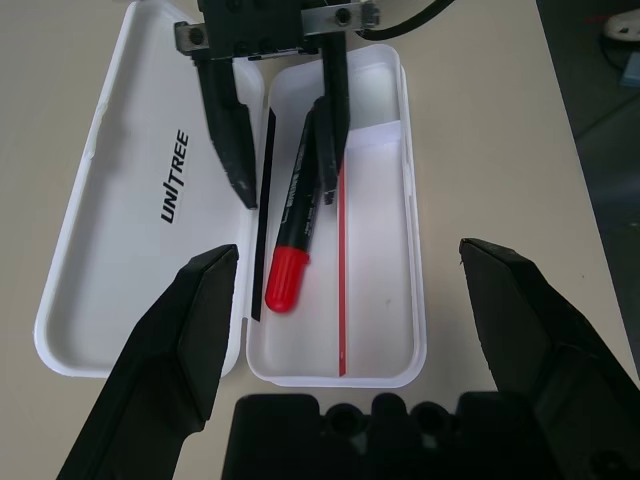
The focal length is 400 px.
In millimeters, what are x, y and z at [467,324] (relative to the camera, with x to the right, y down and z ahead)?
(68, 38, 182)

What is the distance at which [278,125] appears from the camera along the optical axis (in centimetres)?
25.6

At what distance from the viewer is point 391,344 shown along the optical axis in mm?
185

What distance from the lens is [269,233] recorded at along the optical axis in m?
0.225

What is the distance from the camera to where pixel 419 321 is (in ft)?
0.604

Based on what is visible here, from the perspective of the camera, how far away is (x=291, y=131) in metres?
0.249

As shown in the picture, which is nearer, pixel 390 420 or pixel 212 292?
pixel 390 420

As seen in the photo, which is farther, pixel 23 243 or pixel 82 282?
pixel 23 243

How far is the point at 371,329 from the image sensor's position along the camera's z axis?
191mm

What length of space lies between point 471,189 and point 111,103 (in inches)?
7.22

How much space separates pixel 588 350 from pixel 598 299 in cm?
12.0

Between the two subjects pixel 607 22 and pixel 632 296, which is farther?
pixel 607 22

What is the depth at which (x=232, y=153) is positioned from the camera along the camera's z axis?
0.609 feet

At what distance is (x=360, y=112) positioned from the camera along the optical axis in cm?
24.7

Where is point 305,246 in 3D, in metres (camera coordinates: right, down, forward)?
(-0.008, 0.002, 0.214)

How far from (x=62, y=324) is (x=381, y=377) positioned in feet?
0.437

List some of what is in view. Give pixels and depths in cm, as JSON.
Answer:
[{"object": "white pencil case", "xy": [380, 301], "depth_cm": 19.5}]

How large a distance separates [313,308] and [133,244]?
9.1 cm
